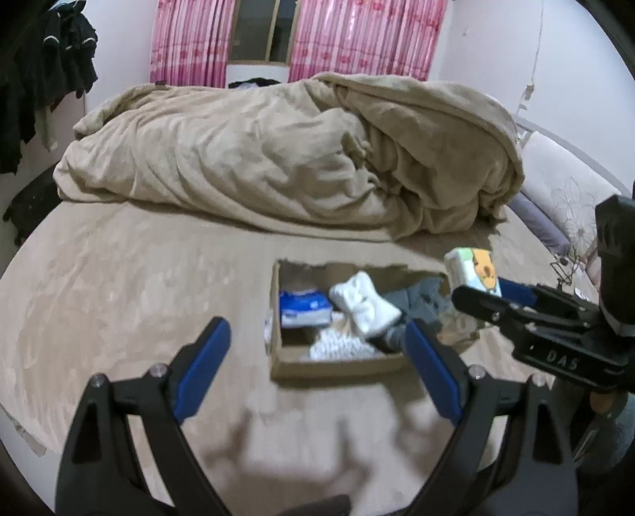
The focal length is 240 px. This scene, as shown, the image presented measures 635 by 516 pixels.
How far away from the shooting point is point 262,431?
0.20 m

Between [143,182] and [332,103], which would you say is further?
[332,103]

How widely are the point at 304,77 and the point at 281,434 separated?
2761 millimetres

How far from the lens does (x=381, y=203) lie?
0.46m

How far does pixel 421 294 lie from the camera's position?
0.936ft

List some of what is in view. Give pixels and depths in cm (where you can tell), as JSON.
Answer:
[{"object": "tan bed", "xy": [118, 286], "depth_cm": 27.3}, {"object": "bunched tan blanket", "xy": [277, 158], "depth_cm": 38.2}, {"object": "box", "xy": [337, 366], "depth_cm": 21.7}, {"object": "blue pack", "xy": [303, 312], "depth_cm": 24.5}, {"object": "pillow", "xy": [563, 186]}]

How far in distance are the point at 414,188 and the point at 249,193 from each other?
0.31 m

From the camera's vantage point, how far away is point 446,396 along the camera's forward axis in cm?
6.7

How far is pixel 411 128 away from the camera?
341mm

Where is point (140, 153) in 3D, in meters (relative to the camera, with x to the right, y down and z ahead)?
(-0.357, -0.210, 0.369)

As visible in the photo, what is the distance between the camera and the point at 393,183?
1.541 feet

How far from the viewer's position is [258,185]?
393 millimetres

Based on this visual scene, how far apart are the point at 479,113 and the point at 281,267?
37.8 centimetres

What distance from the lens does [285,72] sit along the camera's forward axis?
2084 millimetres

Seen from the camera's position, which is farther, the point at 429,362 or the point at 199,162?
the point at 199,162

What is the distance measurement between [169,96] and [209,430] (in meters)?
0.82

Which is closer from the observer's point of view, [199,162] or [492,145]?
[492,145]

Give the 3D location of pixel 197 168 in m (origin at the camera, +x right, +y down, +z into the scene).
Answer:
(-0.215, -0.160, 0.387)
